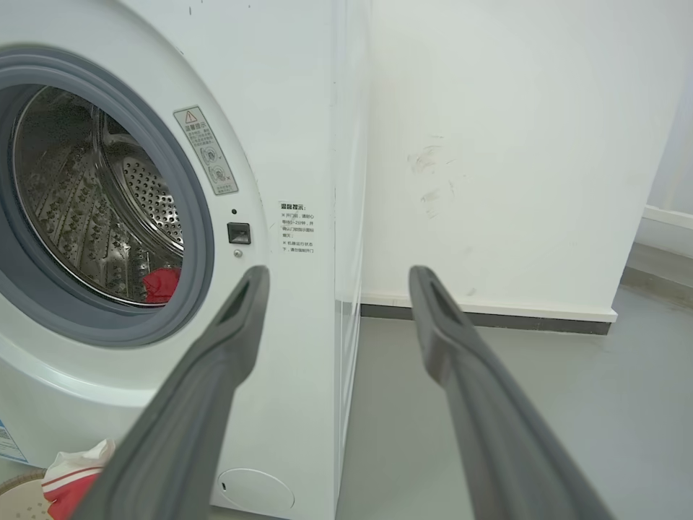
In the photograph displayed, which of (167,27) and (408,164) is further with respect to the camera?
(408,164)

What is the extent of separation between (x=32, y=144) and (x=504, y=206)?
94.4 centimetres

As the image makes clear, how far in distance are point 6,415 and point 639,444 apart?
3.668ft

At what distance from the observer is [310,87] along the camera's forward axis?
275 millimetres

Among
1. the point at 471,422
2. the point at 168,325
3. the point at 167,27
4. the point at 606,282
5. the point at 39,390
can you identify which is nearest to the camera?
the point at 471,422

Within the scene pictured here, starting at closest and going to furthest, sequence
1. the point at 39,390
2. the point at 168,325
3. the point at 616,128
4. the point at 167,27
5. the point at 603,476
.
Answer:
the point at 167,27, the point at 168,325, the point at 39,390, the point at 603,476, the point at 616,128

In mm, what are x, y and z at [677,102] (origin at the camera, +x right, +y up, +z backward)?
(720, 341, -765)

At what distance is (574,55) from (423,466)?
88.4 centimetres

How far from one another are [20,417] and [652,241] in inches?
74.83

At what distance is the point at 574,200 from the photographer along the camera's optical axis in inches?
34.38

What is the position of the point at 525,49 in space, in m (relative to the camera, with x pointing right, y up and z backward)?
(0.384, 0.451, -0.761)

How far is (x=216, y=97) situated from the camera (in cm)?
28.6

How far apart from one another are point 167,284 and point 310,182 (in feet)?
1.463

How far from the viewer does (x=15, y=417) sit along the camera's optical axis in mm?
520

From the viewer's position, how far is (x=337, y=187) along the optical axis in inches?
12.53

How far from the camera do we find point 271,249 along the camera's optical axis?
0.338 m

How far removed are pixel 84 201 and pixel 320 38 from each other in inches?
26.61

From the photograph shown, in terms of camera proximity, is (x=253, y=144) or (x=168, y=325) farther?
(x=168, y=325)

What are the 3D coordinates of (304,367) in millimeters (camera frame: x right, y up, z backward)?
(-47, -119, -398)

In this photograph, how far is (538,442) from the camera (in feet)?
0.208

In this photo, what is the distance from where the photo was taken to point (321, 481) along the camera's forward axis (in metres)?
0.485

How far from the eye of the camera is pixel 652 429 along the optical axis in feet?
2.365

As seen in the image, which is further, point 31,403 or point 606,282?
point 606,282
